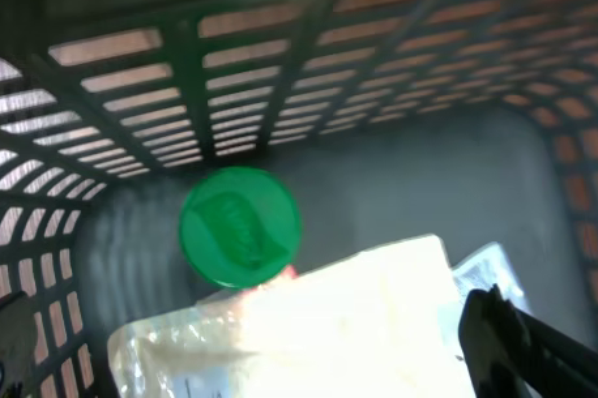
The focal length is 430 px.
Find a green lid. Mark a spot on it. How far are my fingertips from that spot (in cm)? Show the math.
Where the fingertips would meet: at (245, 313), depth ~ 9.5 cm
Green lid: at (239, 217), depth ~ 22.3 cm
Ahead = object depth - fingertip depth = 22.3 - 9.5 = 12.8 cm
Right of the fingertips ~ -0.5 cm
Down from the fingertips ~ -0.6 cm
Total distance = sqrt(ahead**2 + right**2 + down**2) = sqrt(12.8**2 + (-0.5)**2 + (-0.6)**2) = 12.8 cm
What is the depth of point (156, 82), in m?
0.137
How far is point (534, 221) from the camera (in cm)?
31.8
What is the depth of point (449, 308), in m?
0.278
